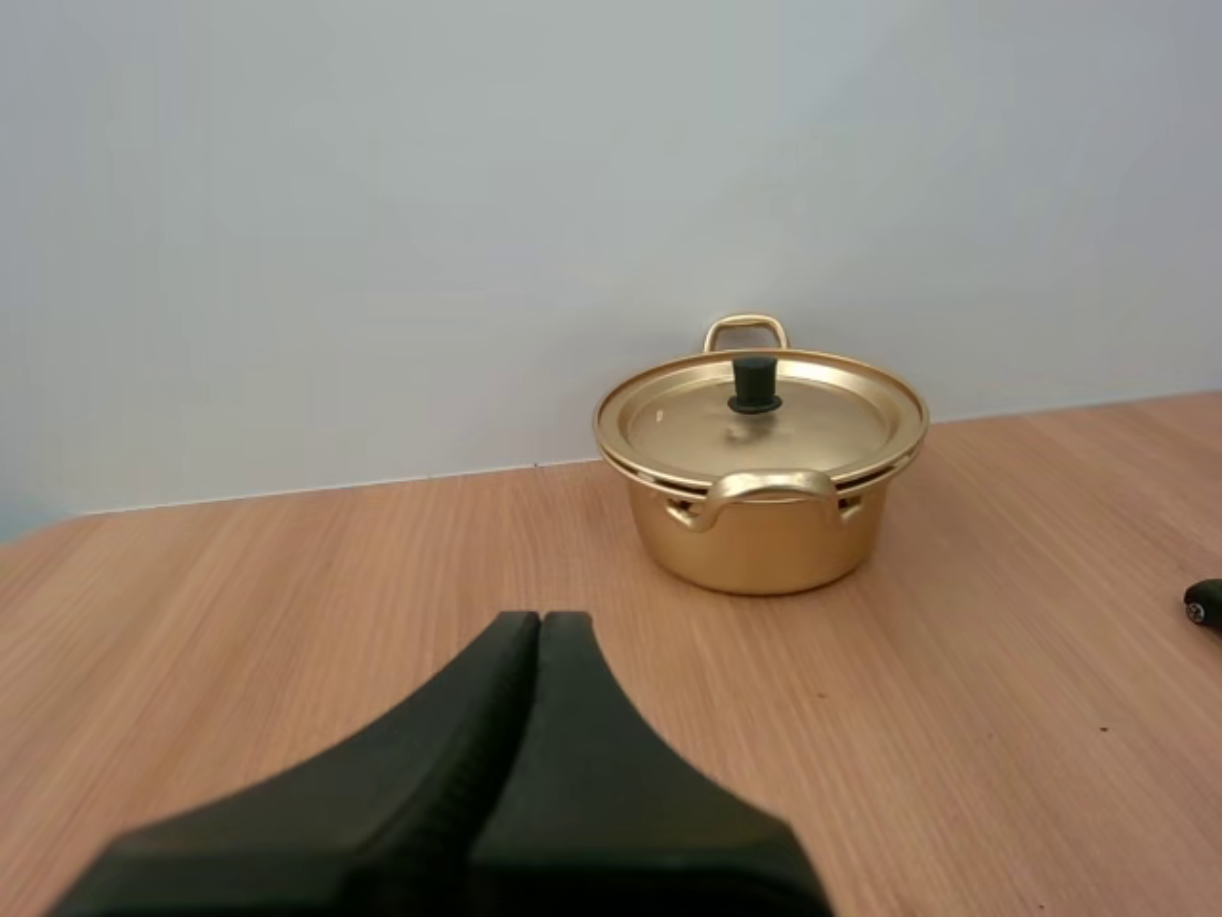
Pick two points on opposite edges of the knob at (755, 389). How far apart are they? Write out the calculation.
Actual size ≈ 2.9 cm
Edges: (755, 356), (755, 413)
Apparent size = 413 - 356 = 57 px
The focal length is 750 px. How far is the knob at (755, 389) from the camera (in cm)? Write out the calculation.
Depth = focal length * actual size / apparent size = 750 * 2.9 / 57 = 38.2 cm
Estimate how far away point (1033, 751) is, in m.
0.275
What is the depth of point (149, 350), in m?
0.453
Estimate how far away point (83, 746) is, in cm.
31.3
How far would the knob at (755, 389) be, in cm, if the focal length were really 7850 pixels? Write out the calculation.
Depth = focal length * actual size / apparent size = 7850 * 2.9 / 57 = 399.4 cm
